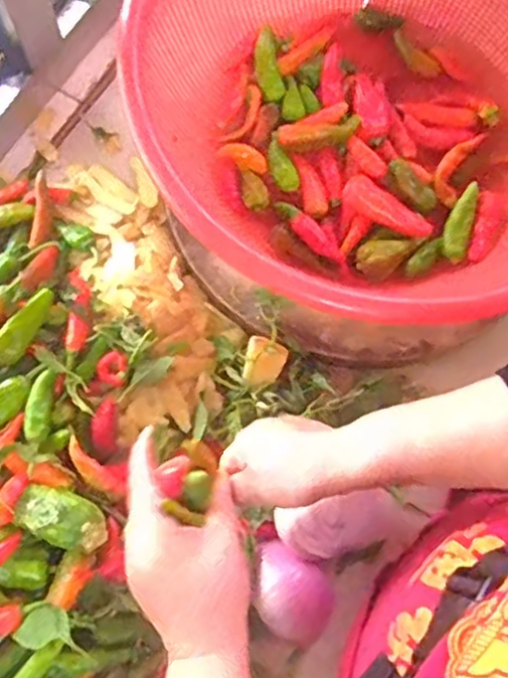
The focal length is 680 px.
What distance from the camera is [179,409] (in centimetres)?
61.2

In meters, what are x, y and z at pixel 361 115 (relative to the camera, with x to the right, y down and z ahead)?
(0.103, -0.215, 0.653)

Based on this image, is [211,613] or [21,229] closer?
[211,613]

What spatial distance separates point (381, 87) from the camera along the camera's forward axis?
0.665 m

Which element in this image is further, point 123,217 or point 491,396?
point 123,217

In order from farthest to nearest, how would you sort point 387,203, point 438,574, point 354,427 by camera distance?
point 387,203 → point 354,427 → point 438,574

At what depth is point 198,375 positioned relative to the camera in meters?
0.634

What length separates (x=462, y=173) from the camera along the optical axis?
25.71 inches

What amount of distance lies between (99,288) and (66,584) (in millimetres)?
255

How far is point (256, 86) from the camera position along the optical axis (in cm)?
66.6

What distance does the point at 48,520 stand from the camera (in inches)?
20.99

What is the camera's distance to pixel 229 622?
0.425m

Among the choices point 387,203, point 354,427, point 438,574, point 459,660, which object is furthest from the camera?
point 387,203

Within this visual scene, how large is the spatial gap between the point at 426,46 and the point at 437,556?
20.77 inches

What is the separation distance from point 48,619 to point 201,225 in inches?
12.75

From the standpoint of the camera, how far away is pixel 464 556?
41.1 cm

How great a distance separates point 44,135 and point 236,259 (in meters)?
0.334

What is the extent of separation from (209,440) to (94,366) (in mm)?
120

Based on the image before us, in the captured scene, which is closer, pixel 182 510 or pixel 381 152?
pixel 182 510

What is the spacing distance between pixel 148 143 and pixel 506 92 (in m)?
0.438

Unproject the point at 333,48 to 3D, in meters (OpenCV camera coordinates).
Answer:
(0.077, -0.283, 0.654)

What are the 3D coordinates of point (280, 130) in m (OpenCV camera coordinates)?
(0.025, -0.197, 0.639)

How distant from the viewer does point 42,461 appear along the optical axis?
22.32 inches
